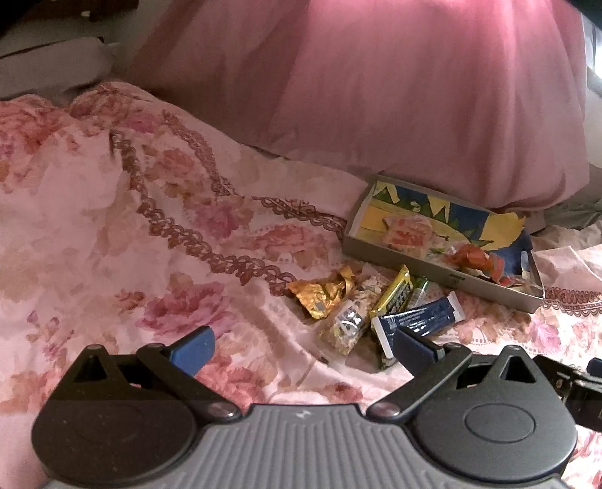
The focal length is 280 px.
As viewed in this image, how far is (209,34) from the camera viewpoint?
572 mm

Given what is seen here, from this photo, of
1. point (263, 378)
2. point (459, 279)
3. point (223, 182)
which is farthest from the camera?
point (223, 182)

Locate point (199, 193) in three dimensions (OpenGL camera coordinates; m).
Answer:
(-0.192, 0.123, -0.472)

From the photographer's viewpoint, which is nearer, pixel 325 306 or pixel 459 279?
pixel 325 306

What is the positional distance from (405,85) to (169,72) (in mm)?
706

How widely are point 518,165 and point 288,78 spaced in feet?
2.10

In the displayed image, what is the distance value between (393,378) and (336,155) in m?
0.60

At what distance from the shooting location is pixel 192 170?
0.47 m

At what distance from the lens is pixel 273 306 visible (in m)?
0.32

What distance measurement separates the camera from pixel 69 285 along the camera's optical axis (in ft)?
0.91

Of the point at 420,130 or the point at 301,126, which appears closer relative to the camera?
the point at 420,130

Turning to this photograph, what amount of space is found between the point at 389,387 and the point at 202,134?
1.859 feet

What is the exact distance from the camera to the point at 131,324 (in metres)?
0.28

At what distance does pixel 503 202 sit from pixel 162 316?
0.77 meters

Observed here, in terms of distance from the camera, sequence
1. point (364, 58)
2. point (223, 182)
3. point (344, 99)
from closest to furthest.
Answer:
point (223, 182) < point (364, 58) < point (344, 99)

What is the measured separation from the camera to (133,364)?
0.261 ft

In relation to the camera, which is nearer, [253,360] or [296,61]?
[253,360]

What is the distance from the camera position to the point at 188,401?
6.2cm

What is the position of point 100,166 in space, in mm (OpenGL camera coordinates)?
(-316, 147, -327)

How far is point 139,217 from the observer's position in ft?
1.28

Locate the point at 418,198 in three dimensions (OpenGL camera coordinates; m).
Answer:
(0.246, 0.139, -0.566)

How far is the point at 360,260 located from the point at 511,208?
50.0 centimetres

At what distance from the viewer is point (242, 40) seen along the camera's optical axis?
2.020ft
